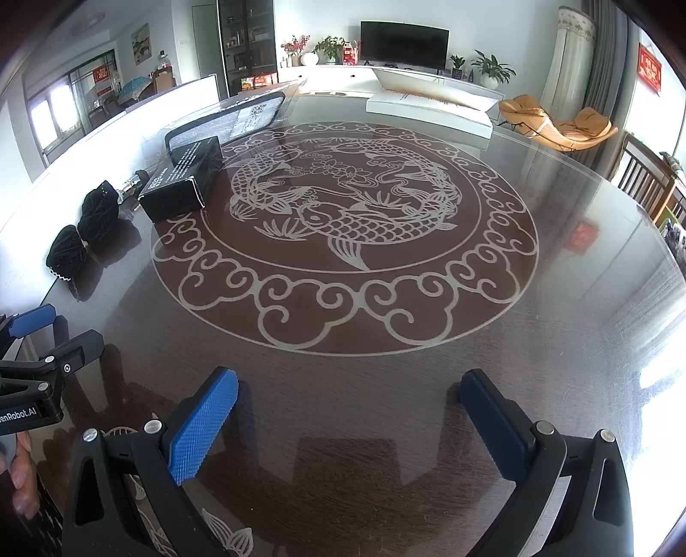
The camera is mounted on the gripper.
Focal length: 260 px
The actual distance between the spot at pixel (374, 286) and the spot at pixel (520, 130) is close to 211 centimetres.
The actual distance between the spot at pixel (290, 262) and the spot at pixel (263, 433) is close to 10 centimetres.
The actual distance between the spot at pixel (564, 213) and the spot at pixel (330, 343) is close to 29 centimetres.
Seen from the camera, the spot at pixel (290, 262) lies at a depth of 16 centimetres.
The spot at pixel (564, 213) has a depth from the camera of 21 centimetres.
